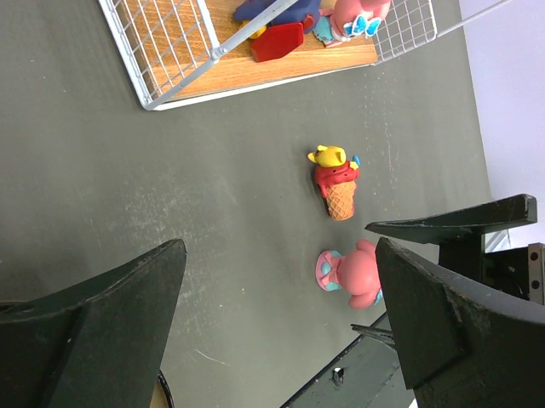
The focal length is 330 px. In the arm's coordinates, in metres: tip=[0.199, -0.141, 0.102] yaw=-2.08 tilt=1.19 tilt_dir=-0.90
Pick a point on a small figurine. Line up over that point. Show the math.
Small figurine: pixel (335, 174)
Going straight down, the gripper lands at: (183, 251)
Gap right in the image ≈ 0.123 m
Gap up in the image ≈ 0.067 m
Image right, in the arm's axes = (cos(yaw), sin(yaw)) = (cos(-2.08), sin(-2.08)) = (-0.487, -0.873)
Image up, in the arm's axes = (-sin(yaw), cos(yaw)) = (0.873, -0.487)
Move = gap right · image right + gap up · image up = 0.123 · (-0.487, -0.873) + 0.067 · (0.873, -0.487) = (-0.001, -0.140) m
New position = tip + move = (0.199, -0.141) + (-0.001, -0.140) = (0.198, -0.281) m
Distance to move = √((-0.001)² + (-0.140)²) = 0.140 m
Lined up already (within 0.02 m)? 0.140 ≥ 0.02, so no
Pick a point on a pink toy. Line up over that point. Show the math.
Pink toy: pixel (352, 272)
Going straight down, the gripper lands at: (183, 251)
Gap right in the image ≈ 0.136 m
Gap up in the image ≈ -0.017 m
Image right, in the arm's axes = (cos(yaw), sin(yaw)) = (cos(-2.08), sin(-2.08)) = (-0.487, -0.873)
Image up, in the arm's axes = (-sin(yaw), cos(yaw)) = (0.873, -0.487)
Move = gap right · image right + gap up · image up = 0.136 · (-0.487, -0.873) + (-0.017) · (0.873, -0.487) = (-0.081, -0.110) m
New position = tip + move = (0.199, -0.141) + (-0.081, -0.110) = (0.118, -0.251) m
Distance to move = √((-0.081)² + (-0.110)²) = 0.137 m
Lined up already (within 0.02 m)? 0.137 ≥ 0.02, so no
